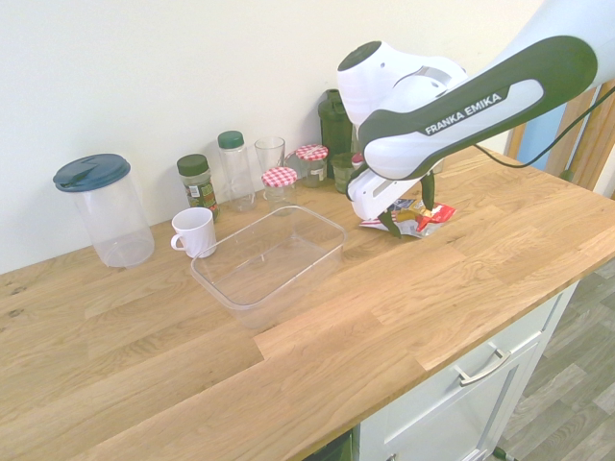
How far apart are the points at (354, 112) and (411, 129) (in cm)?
15.4
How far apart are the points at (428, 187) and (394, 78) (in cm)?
26.0
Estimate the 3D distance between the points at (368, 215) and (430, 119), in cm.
26.5
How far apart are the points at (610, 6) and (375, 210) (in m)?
0.40
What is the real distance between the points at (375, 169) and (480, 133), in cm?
13.4
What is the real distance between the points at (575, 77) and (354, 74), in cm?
26.3
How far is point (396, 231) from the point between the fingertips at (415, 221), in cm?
6.0
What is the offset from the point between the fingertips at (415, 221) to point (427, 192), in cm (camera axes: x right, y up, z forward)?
1.3, 5.3, -3.0
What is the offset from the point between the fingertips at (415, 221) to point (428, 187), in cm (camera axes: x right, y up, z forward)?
1.1, 6.1, -4.2
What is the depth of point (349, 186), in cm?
60.8
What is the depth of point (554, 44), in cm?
29.9
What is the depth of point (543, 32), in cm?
30.7
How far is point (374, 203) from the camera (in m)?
0.63
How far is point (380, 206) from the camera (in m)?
0.64
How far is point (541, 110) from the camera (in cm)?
33.5
